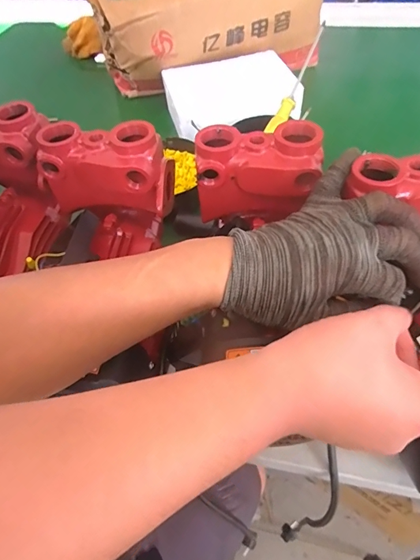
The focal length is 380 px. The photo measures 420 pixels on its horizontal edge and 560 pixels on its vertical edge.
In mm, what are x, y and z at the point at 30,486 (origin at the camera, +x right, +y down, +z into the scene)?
(-60, 69, 127)

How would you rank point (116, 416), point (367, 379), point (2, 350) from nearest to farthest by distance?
point (116, 416)
point (367, 379)
point (2, 350)

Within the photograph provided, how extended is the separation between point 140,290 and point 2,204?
276 millimetres

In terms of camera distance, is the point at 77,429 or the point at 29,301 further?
the point at 29,301

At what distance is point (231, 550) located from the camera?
52.9 cm

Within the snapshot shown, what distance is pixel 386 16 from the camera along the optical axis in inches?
37.73

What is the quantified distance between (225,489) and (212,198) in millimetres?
410

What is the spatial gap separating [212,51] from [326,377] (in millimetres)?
660

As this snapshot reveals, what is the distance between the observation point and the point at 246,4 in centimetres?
64.3

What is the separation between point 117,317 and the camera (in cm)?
25.8

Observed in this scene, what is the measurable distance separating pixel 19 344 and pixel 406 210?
285 mm

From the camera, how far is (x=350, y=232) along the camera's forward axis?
0.888ft

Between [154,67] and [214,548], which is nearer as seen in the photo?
[214,548]

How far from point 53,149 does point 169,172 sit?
11.1cm

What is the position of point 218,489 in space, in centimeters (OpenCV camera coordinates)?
(1.3, 29.3, 53.5)

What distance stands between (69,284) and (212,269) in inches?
3.87

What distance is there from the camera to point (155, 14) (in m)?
0.598

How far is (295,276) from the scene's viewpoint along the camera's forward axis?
26.0cm

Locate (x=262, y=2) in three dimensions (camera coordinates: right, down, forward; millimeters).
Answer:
(89, -473, 651)

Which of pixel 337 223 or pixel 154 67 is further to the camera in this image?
pixel 154 67

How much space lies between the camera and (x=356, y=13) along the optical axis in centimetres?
95.9

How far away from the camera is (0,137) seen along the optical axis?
377 millimetres

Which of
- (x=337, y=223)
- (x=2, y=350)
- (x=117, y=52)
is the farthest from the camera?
(x=117, y=52)
